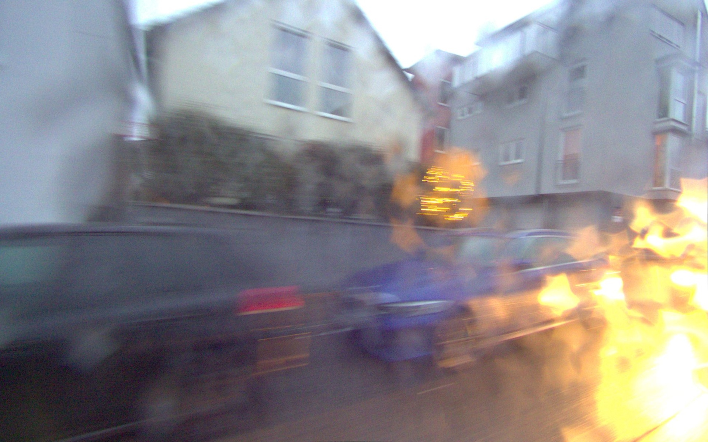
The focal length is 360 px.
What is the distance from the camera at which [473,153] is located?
72.5 feet

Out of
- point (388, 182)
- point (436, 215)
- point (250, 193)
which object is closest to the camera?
point (250, 193)

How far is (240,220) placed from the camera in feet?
19.4

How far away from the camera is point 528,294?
437 cm

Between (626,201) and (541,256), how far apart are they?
47.7 feet

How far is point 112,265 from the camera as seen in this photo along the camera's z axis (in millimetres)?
2308

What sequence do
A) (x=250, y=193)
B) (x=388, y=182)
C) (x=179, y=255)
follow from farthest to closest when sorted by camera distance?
1. (x=388, y=182)
2. (x=250, y=193)
3. (x=179, y=255)

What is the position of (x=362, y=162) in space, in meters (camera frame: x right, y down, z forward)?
(0.11, -1.15, 7.17)

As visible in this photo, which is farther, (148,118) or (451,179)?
(451,179)

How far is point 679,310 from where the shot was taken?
6596mm

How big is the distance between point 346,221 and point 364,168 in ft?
3.48

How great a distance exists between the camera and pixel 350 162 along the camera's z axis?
6.97 m

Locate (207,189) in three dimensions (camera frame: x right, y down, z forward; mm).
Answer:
(-2409, -523, 5856)

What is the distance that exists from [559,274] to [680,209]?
19.0m

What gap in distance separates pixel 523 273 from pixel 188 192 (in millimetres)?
5161

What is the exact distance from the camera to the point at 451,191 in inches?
341

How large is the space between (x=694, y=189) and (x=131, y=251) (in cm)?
2508

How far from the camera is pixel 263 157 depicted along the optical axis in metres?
6.08

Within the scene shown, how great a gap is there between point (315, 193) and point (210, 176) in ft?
6.02

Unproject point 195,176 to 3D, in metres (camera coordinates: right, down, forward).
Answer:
(-2.47, -0.69, 5.55)

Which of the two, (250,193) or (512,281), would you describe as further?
(250,193)

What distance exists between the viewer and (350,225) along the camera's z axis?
7.11m

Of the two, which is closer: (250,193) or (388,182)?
(250,193)
